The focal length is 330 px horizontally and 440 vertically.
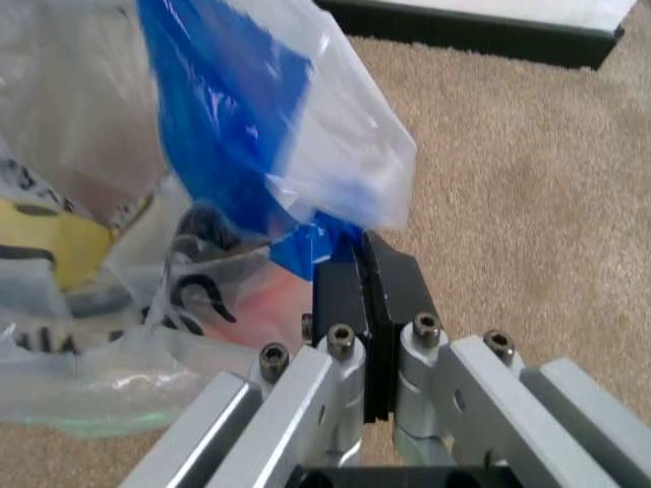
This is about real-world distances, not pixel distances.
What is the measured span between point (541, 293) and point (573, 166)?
170 mm

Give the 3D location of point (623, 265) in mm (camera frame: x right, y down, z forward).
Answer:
(398, 20, 428)

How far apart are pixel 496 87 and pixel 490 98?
2.1 centimetres

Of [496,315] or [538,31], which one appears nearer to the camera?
[496,315]

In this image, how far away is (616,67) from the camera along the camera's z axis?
534 mm

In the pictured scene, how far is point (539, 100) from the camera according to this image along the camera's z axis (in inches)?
20.19

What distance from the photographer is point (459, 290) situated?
0.418 metres

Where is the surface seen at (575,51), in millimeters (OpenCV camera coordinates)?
(401, -230, 513)

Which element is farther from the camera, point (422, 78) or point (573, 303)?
point (422, 78)

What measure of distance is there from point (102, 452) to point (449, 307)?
419 mm

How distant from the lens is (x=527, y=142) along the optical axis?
1.605 feet

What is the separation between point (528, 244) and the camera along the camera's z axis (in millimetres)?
438

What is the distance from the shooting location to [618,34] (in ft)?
1.614

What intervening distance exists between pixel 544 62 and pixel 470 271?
1.054 ft

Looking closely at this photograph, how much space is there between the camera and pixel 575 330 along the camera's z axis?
0.402 m

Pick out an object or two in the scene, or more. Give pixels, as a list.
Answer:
- blue film [225,112]

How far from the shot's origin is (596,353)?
0.393m
